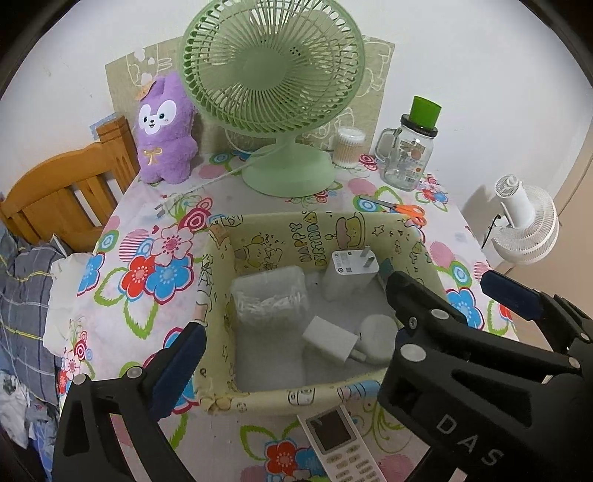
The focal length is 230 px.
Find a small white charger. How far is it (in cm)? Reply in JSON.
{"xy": [328, 339], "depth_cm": 19.0}
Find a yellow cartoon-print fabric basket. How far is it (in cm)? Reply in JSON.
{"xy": [259, 402], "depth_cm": 11.1}
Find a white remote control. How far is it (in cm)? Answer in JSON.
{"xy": [341, 445], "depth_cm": 15.1}
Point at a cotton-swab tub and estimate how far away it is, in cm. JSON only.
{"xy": [348, 147], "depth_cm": 39.5}
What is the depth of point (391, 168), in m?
0.386
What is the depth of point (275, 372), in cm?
20.4
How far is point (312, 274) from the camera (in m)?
0.265
